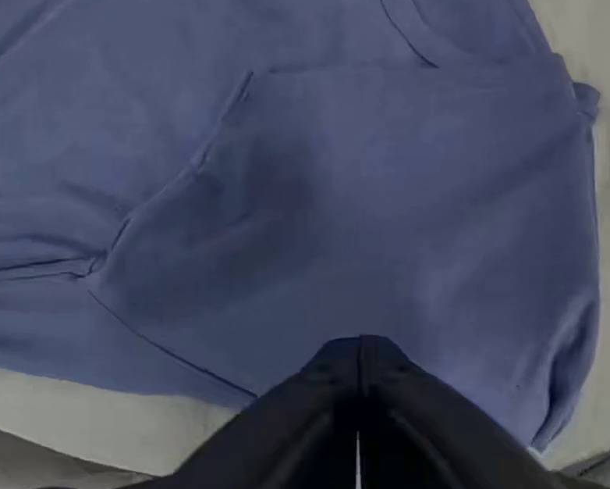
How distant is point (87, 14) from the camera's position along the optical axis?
0.309 meters

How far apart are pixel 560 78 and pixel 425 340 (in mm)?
145

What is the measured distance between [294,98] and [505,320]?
0.476 feet

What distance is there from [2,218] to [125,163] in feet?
0.315

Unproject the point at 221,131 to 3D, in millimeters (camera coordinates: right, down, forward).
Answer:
(-43, -57, 220)

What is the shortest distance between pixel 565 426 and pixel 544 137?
12.9 centimetres

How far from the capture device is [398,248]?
18.4 cm

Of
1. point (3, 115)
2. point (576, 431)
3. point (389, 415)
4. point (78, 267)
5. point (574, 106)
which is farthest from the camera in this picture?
point (3, 115)

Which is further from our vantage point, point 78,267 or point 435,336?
point 78,267

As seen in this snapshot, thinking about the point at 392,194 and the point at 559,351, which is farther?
the point at 392,194

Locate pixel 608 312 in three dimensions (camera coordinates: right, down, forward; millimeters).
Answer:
(125, 34, 157)

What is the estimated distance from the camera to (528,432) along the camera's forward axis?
0.152 meters

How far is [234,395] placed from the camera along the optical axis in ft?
0.618

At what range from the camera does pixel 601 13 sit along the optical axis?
197 millimetres

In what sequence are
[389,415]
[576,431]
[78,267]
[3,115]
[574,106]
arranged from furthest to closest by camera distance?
[3,115], [78,267], [574,106], [576,431], [389,415]

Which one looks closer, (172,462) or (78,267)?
(172,462)

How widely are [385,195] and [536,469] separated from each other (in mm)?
145

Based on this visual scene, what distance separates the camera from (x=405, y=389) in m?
0.085

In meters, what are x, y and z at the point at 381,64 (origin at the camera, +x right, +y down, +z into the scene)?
(0.040, -0.094, 0.216)

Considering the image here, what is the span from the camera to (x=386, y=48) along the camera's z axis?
221 mm

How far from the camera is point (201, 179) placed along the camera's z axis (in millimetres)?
216

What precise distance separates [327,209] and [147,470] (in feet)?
0.494

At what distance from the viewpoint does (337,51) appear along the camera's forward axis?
8.97 inches
